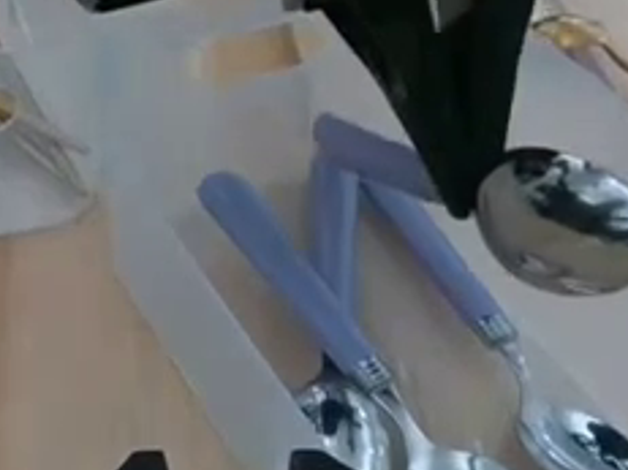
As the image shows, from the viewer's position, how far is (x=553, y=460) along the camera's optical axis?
0.905 ft

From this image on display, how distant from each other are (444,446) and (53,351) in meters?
0.131

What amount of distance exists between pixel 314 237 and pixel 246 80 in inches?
4.40

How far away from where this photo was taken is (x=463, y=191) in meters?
0.252

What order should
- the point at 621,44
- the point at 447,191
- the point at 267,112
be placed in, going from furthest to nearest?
the point at 621,44
the point at 267,112
the point at 447,191

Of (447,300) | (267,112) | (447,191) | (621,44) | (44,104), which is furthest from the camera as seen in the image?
(621,44)

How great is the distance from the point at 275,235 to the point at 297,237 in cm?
3.5

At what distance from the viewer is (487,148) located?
0.249m

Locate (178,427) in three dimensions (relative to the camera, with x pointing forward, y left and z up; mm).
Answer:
(272, 43, -61)

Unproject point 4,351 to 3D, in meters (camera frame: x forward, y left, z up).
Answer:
(0.278, 0.103, -0.038)

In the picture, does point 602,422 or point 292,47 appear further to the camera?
point 292,47

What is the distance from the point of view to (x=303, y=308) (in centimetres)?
29.2

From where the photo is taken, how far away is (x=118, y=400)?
27.4 centimetres

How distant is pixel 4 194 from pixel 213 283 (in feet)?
0.266

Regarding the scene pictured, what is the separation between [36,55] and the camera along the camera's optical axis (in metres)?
0.268

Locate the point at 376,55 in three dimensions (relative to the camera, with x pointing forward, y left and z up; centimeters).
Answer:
(24.4, -1.5, 4.7)

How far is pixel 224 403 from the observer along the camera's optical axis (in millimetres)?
279

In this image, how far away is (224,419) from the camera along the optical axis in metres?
0.276

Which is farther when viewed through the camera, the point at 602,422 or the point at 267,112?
the point at 267,112

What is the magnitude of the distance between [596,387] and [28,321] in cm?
19.8

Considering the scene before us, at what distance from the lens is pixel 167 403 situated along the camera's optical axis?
0.278m

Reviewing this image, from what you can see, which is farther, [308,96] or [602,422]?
[308,96]

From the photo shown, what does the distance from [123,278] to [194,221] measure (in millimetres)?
39
